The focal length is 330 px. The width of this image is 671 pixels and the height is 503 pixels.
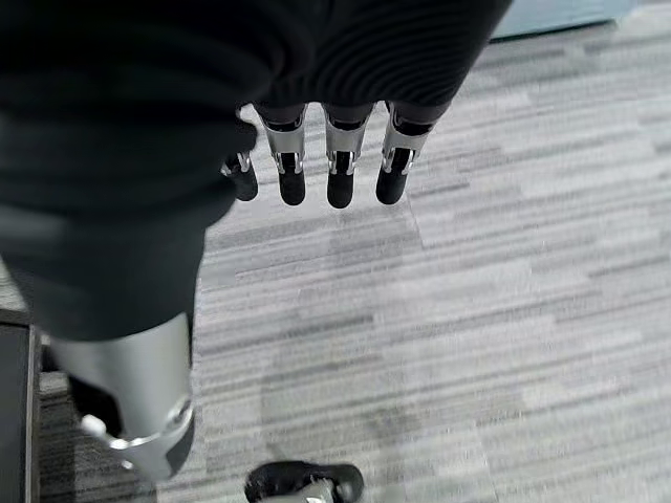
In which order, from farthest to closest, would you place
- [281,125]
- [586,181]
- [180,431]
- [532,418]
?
[586,181] > [532,418] > [281,125] > [180,431]

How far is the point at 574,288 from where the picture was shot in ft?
1.999

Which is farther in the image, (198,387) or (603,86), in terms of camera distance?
(603,86)

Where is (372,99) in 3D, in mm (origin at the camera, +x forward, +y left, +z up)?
(75, -12, 38)

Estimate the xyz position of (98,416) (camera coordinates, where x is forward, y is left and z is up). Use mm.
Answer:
(70, 47, -32)

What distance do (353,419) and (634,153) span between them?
2.596 feet

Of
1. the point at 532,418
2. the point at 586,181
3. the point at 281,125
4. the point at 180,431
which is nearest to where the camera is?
the point at 180,431

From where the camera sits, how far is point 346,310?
1.981 ft

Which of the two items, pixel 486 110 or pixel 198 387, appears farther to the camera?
pixel 486 110

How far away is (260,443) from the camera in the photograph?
0.550m

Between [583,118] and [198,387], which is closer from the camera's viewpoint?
[198,387]

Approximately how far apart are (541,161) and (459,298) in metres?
0.346

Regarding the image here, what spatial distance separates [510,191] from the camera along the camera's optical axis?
26.13 inches

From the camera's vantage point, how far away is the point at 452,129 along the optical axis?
0.702m

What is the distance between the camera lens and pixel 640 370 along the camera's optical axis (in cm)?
56.9

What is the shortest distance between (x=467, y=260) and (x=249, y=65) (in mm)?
648

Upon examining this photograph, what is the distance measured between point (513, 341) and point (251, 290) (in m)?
0.480

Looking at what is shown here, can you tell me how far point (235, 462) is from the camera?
21.36 inches

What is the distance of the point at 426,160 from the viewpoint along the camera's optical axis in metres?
0.683

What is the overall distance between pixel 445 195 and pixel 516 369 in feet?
1.133

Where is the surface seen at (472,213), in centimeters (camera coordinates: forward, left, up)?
(65.2, -30.1, 10.5)

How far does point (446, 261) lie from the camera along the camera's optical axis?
2.055ft

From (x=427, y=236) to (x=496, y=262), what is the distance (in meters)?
0.136
